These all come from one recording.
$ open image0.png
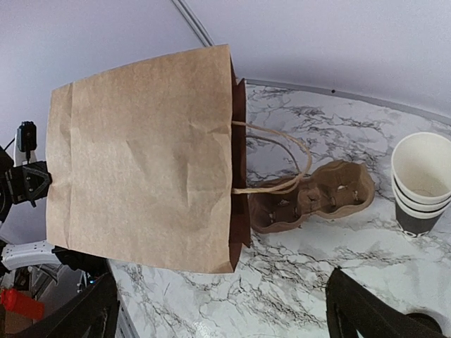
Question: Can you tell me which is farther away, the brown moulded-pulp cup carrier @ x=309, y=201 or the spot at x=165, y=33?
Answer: the spot at x=165, y=33

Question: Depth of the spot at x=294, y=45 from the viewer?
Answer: 21.5 inches

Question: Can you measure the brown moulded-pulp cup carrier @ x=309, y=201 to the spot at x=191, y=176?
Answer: 8.3 inches

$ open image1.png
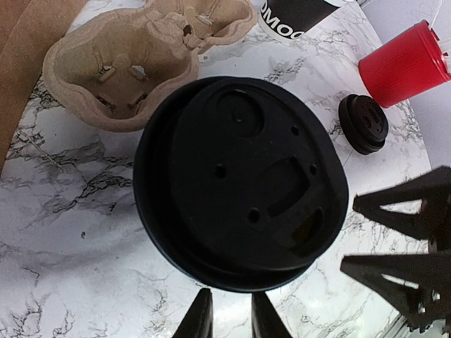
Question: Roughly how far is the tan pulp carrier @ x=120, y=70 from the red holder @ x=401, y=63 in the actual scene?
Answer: 15.4 inches

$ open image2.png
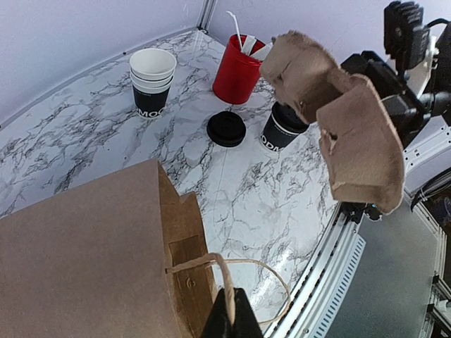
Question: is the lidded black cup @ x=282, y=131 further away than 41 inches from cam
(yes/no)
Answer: no

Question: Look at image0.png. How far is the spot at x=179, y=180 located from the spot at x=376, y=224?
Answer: 11.9 inches

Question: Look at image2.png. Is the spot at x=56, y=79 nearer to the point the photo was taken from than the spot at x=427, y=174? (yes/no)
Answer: yes

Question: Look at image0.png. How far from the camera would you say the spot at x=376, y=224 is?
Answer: 12.4 inches

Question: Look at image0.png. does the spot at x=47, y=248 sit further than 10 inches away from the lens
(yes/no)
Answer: yes

